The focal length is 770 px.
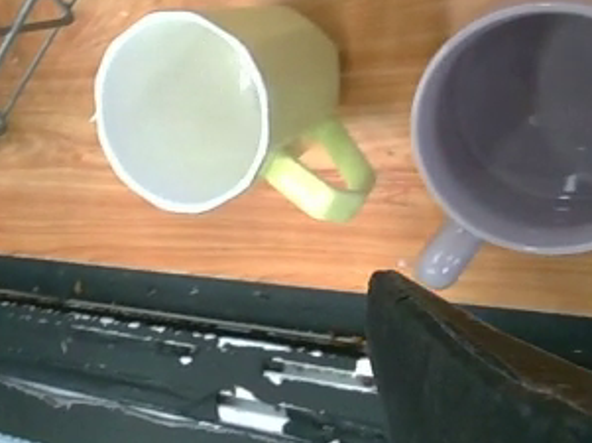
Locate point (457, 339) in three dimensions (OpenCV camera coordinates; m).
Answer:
(0.022, 0.016, 0.112)

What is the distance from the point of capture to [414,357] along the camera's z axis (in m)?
0.129

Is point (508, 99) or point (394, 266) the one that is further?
point (394, 266)

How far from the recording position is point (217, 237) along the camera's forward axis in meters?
0.455

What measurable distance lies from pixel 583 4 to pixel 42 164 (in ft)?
1.155

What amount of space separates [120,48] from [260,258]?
0.174 m

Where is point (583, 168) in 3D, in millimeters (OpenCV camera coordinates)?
(123, -24, 355)

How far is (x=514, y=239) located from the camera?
29.6cm

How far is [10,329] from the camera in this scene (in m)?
0.558

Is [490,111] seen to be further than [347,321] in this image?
No

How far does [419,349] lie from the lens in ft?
0.415

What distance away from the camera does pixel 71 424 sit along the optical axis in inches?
21.84

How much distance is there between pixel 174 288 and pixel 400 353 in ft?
1.248

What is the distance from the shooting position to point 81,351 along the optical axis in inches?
20.95

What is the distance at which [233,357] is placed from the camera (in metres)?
0.478

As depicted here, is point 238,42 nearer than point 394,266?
Yes

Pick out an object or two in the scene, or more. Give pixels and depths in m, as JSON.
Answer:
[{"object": "cream mug", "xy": [205, 107], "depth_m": 0.373}]

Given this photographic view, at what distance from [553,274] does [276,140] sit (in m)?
0.162
